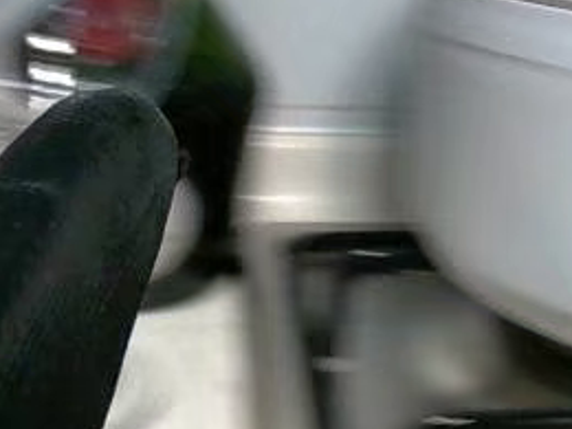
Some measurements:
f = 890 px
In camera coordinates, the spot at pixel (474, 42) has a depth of 9.4 inches.
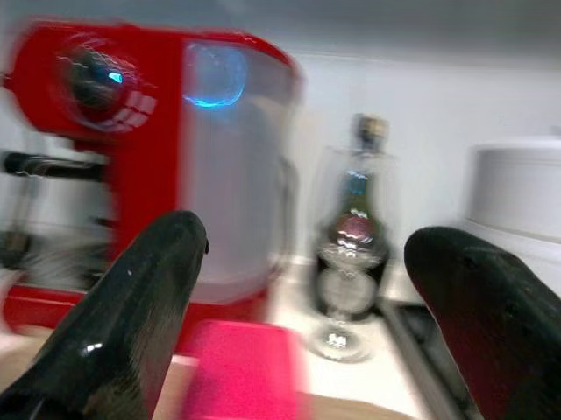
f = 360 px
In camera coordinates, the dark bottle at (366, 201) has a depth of 15.4 inches.
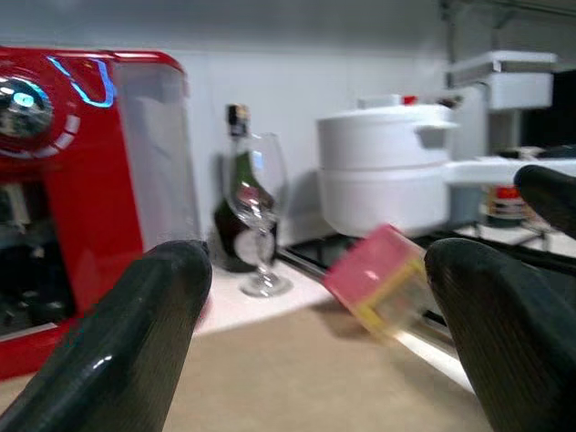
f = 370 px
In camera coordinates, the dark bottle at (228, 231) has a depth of 20.3 inches.
